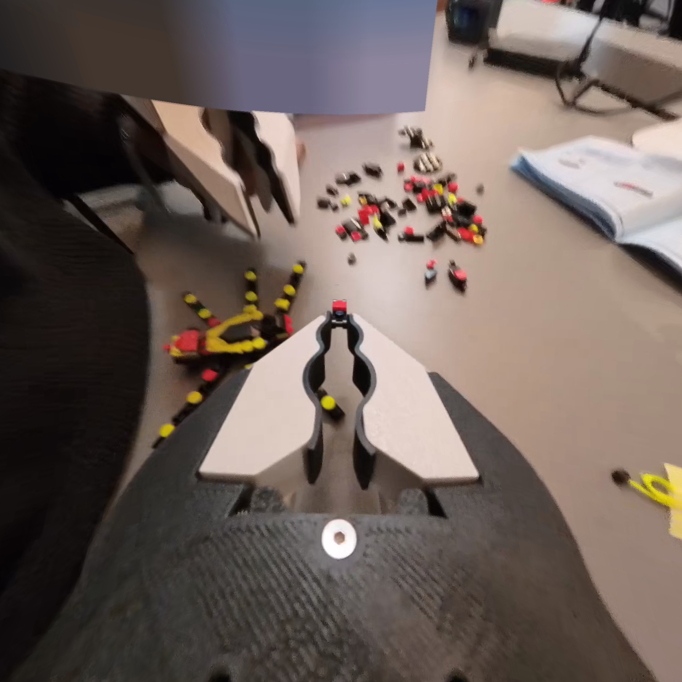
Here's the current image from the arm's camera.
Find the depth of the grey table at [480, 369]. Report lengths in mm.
The estimated depth of the grey table at [480, 369] from the camera is 189 mm.
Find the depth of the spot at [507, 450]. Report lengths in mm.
The estimated depth of the spot at [507, 450] from the camera is 70 mm.
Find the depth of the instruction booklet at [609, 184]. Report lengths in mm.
The estimated depth of the instruction booklet at [609, 184] from the camera is 247 mm.
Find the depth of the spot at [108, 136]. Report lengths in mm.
The estimated depth of the spot at [108, 136] from the camera is 274 mm.
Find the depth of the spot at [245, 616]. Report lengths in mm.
The estimated depth of the spot at [245, 616] from the camera is 41 mm.
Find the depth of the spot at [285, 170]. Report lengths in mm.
The estimated depth of the spot at [285, 170] from the camera is 148 mm.
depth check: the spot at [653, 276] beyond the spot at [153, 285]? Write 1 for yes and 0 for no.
0
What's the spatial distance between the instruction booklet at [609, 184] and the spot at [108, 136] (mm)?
The vector from the instruction booklet at [609, 184] to the spot at [108, 136] has a length of 459 mm.
